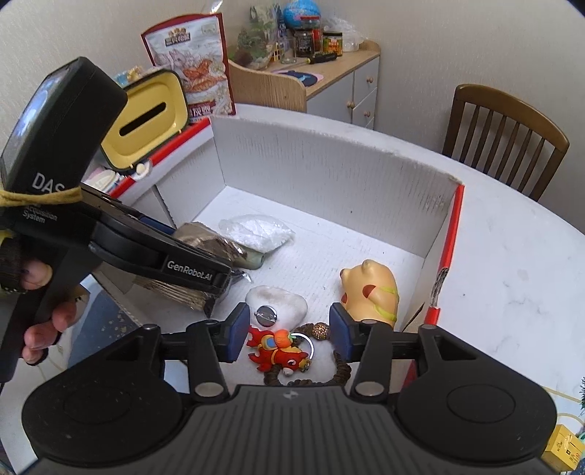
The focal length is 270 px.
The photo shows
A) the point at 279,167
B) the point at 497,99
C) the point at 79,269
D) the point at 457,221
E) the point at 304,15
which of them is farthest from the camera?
the point at 304,15

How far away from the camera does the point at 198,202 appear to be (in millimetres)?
328

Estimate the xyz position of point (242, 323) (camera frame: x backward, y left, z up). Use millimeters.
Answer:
(-112, 20, -34)

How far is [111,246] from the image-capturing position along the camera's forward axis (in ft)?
0.334

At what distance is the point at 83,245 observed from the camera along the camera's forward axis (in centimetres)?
9.8

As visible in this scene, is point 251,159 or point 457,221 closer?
point 457,221

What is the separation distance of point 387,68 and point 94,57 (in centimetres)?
95.2

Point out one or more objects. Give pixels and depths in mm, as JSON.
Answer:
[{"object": "red keychain", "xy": [278, 353], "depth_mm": 202}, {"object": "white stone", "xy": [282, 303], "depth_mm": 224}]

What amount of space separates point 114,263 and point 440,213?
0.246 metres

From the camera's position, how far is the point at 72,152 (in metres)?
0.078

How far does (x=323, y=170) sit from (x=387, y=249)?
0.356 feet

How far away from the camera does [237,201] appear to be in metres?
0.345

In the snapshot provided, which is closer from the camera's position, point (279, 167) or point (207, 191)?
point (279, 167)

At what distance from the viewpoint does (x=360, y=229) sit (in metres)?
0.295

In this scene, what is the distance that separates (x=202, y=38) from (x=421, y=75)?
31.66 inches

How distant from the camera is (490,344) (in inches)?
8.08

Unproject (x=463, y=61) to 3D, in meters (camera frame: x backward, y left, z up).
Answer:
(-0.644, -0.605, 0.632)

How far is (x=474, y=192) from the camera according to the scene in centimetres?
33.3
